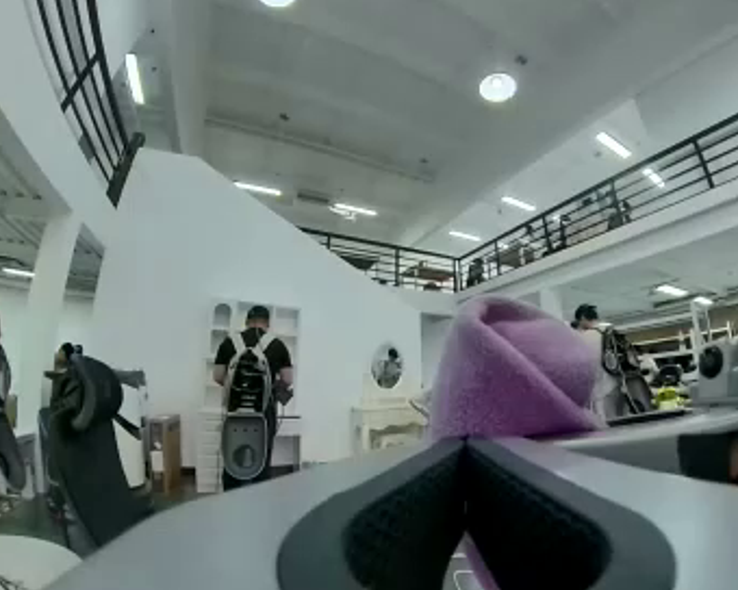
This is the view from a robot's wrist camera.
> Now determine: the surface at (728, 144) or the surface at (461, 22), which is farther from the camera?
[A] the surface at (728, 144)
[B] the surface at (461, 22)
[B] the surface at (461, 22)
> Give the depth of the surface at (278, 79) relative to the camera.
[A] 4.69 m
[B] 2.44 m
[A] 4.69 m
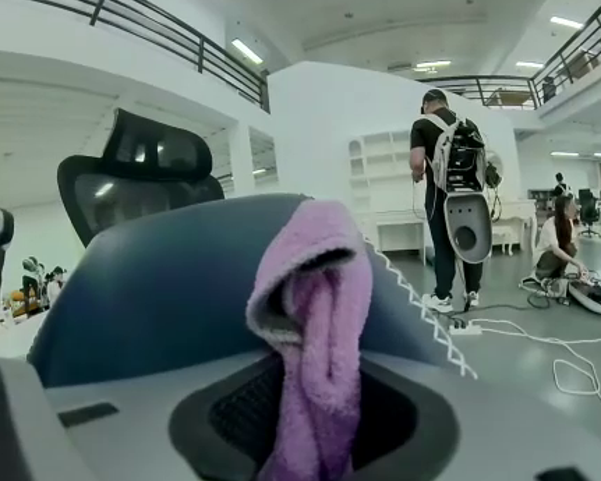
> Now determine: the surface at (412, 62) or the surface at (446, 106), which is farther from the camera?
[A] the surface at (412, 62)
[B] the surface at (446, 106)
[A] the surface at (412, 62)
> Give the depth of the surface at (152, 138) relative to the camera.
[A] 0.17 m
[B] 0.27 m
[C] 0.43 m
[C] 0.43 m
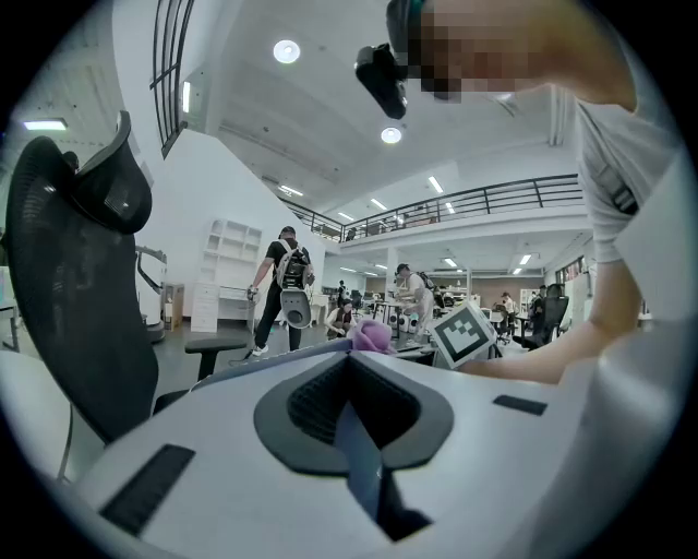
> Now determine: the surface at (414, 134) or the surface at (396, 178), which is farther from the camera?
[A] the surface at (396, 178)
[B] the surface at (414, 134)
[A] the surface at (396, 178)
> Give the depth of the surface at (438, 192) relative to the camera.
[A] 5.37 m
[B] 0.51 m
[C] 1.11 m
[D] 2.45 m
[A] 5.37 m
